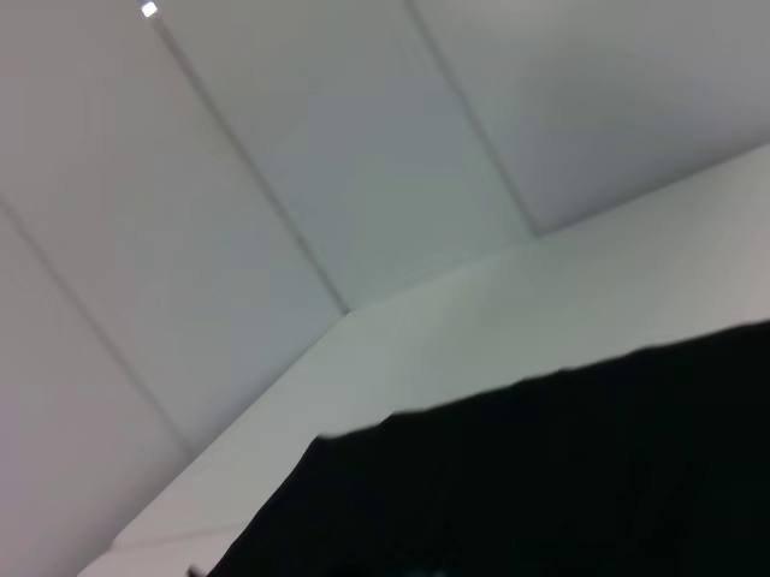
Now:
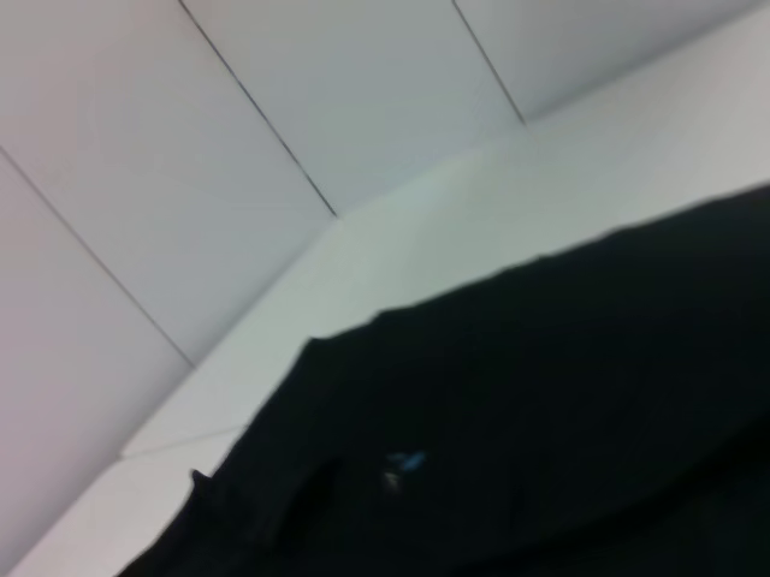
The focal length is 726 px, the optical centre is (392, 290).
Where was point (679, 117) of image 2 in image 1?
[699, 240]
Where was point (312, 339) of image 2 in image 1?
[318, 439]
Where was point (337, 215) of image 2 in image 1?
[349, 311]
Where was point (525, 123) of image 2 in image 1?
[540, 234]
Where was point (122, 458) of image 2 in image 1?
[114, 548]
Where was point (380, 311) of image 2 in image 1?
[391, 414]
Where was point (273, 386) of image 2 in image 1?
[276, 484]
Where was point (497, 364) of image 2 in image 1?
[516, 480]
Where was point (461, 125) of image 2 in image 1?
[478, 232]
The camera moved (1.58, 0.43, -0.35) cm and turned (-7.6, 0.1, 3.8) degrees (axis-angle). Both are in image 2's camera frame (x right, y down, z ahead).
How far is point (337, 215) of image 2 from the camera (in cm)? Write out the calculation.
Same point in image 1: (349, 311)
Lens distortion: small
Corrected for the turn = (349, 311) rotated by (7.6, -0.1, -3.8) degrees = (346, 217)
Disparity in x = 346 - 337 = 9 px, too small to triangulate
Depth ≈ 128.9 cm
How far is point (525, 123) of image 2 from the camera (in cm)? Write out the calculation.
Same point in image 1: (540, 234)
Lens distortion: small
Corrected for the turn = (540, 234) rotated by (7.6, -0.1, -3.8) degrees = (534, 126)
Disparity in x = 534 - 525 = 9 px, too small to triangulate
Depth ≈ 103.9 cm
